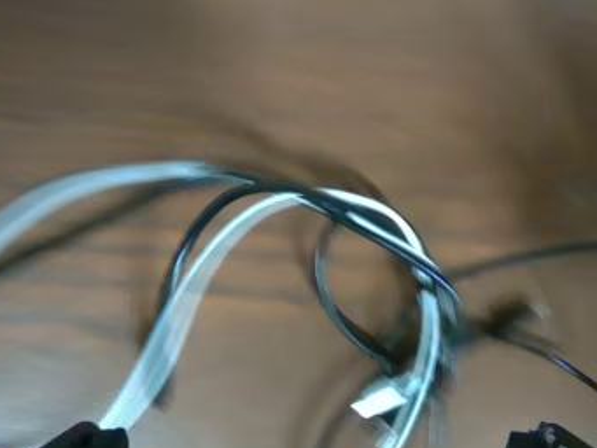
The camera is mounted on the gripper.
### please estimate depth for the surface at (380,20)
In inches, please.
Approximately 12 in

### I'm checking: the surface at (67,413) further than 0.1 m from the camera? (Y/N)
Y

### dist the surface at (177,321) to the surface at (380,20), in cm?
Approximately 19 cm

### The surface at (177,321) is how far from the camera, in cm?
Approximately 25 cm

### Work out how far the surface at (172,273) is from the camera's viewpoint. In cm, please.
Approximately 25 cm

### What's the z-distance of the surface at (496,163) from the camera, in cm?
Approximately 35 cm

